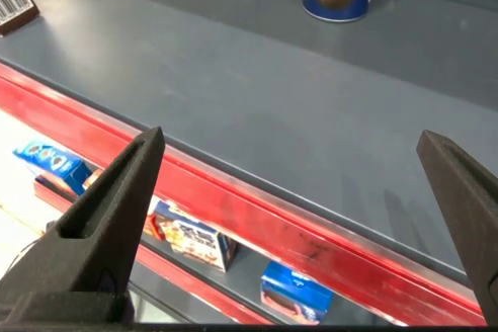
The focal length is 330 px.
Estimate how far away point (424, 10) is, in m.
0.351
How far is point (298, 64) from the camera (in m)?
0.298
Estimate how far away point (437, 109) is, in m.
0.272
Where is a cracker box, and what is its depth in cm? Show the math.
Pixel: (295, 295)
Edge pixels: (262, 277), (325, 312)
Span in the image = √((325 - 262)² + (312 - 277)²) = 72 px
Real span ≈ 9.4 cm
Distance from the camera = focal length × real span / span in the image = 330 × 9.4 / 72 = 43.1 cm
